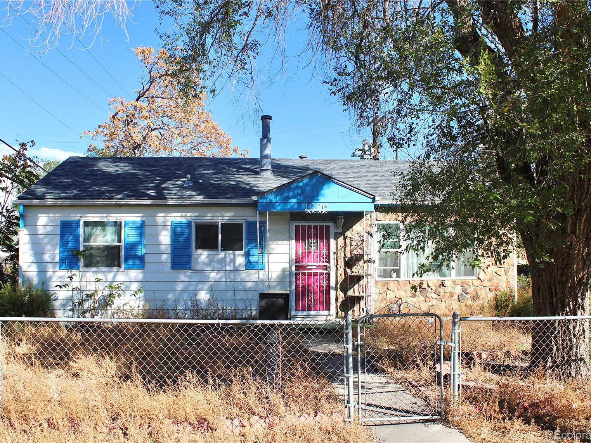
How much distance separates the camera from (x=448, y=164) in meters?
5.76

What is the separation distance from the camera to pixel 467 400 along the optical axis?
473 cm

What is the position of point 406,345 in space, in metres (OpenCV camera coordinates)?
(1.79, 2.01, 7.23)

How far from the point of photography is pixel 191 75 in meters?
8.33

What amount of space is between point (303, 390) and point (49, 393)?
2552 mm

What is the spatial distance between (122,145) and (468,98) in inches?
875

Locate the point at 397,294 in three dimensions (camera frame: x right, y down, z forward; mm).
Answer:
(2444, 1749, 10734)

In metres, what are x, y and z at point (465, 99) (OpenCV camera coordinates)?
(1.92, -1.37, 5.02)

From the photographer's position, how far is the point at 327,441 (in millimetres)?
3844

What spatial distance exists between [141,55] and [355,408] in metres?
24.1

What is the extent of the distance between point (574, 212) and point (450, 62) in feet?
7.56

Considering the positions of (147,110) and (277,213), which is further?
(147,110)

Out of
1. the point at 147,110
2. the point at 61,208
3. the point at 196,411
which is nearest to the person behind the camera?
the point at 196,411

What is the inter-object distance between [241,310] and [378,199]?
13.2 feet

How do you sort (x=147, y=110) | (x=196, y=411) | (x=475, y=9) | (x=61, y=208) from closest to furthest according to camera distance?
(x=196, y=411), (x=475, y=9), (x=61, y=208), (x=147, y=110)

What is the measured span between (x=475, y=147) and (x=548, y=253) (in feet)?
5.14

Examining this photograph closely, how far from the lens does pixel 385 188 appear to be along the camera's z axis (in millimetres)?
11438

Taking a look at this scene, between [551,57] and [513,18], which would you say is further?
[513,18]

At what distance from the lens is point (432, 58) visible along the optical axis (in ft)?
17.6

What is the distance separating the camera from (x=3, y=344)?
642 centimetres

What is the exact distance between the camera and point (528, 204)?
179 inches

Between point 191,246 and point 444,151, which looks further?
point 191,246

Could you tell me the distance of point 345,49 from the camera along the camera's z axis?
716 cm
